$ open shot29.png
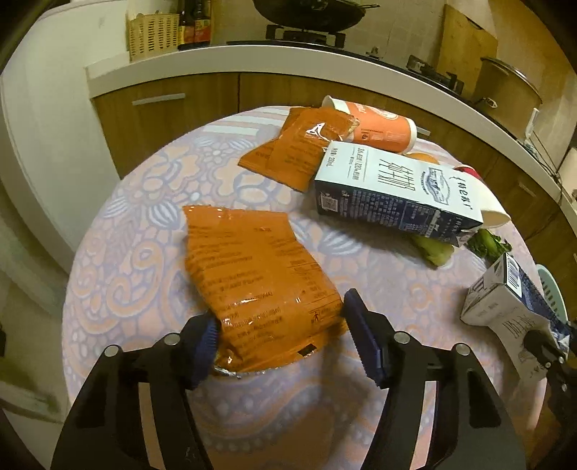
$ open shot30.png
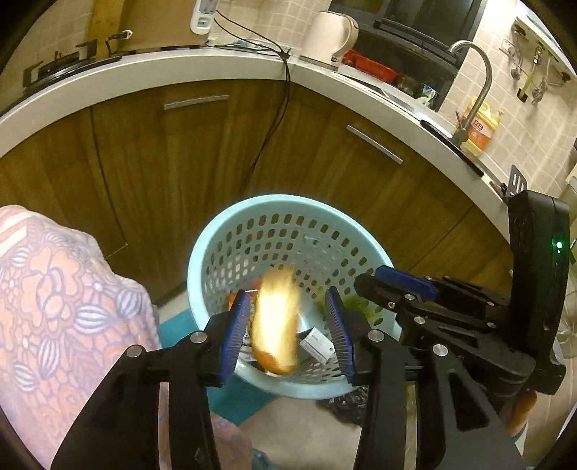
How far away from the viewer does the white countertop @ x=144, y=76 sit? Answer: About 21.0 centimetres
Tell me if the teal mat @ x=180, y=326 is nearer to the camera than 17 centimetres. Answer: No
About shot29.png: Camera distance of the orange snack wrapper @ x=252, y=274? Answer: About 10.6 centimetres
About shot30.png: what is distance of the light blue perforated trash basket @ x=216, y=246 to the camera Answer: About 26.6 centimetres
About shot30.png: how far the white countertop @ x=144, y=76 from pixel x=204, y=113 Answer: About 16.4 centimetres
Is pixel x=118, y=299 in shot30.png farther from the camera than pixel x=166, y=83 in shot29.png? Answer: No
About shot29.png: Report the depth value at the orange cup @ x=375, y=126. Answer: About 21.6 centimetres
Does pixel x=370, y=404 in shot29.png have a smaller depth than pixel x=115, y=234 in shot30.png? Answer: Yes
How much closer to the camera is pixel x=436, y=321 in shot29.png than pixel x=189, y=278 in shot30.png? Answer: 7.6 centimetres
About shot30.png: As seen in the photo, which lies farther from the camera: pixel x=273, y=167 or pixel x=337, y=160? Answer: Pixel x=273, y=167
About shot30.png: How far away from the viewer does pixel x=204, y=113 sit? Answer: About 36.8 centimetres
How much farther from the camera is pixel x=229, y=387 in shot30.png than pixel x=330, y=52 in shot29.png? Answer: 8.8 centimetres
